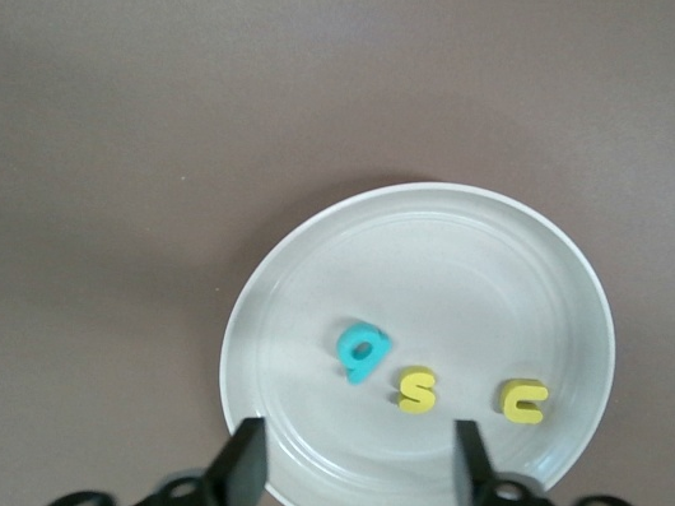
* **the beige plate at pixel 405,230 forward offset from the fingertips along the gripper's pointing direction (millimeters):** 88
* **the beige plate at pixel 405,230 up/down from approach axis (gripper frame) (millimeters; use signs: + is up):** 67
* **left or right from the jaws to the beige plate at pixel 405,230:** right
